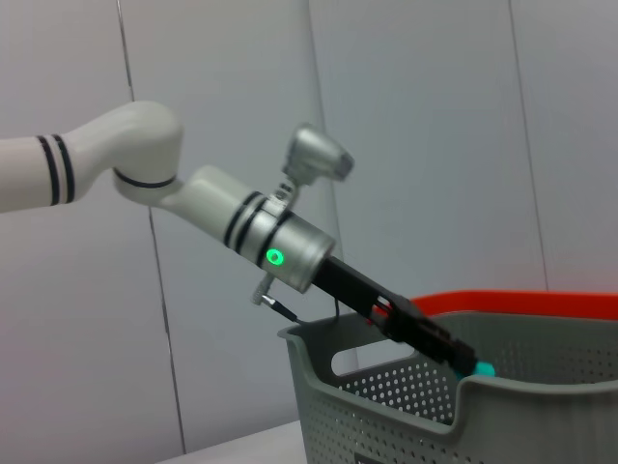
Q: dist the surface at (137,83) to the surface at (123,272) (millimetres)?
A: ~275 mm
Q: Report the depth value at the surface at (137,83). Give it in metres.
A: ~0.856 m
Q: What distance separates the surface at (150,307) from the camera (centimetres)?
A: ~86.9 cm
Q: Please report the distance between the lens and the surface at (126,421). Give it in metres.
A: ~0.859 m
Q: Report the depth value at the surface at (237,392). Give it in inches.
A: ~36.2 in
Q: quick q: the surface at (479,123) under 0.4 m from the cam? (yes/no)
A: no
